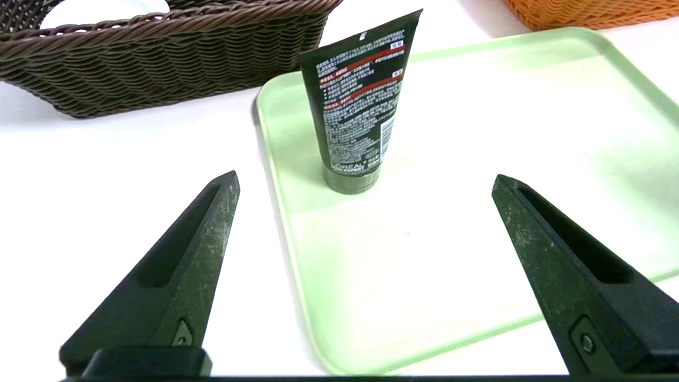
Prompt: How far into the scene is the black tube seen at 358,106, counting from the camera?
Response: Around 204 mm.

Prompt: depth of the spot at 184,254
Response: Around 81 mm.

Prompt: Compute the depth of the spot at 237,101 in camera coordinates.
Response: Around 325 mm.

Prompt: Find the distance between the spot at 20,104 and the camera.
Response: Around 315 mm.

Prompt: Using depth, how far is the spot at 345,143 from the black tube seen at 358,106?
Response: Around 26 mm.

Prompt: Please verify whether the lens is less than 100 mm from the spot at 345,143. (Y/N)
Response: N.

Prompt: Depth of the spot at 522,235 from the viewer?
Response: Around 103 mm.

